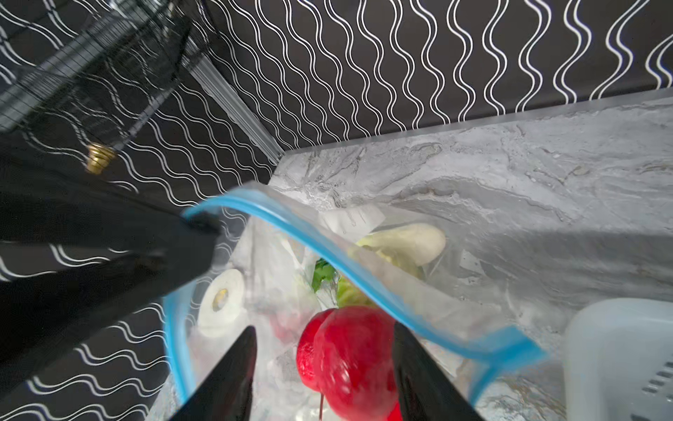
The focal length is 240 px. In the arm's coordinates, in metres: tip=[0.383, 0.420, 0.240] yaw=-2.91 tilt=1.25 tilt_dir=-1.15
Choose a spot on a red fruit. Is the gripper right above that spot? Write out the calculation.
Red fruit: pixel (353, 336)
Spot straight below the gripper: (365, 359)
Gap right in the image: about -0.005 m
Gap up in the image: about 0.010 m
Image right, in the arm's axes = (cos(yaw), sin(yaw)) = (cos(-2.91), sin(-2.91)) = (-0.973, -0.230)
Image up, in the arm's axes = (-sin(yaw), cos(yaw)) = (0.230, -0.973)
Move = gap right * image right + gap up * image up = -0.005 * (-0.973, -0.230) + 0.010 * (0.230, -0.973) = (0.007, -0.009) m
Goal = tip + move = (0.383, 0.420) + (0.007, -0.009) = (0.390, 0.411) m
Distance to move = sqrt(0.007^2 + (-0.009)^2) = 0.011 m
Lined up (within 0.02 m)? 0.011 < 0.02, so yes
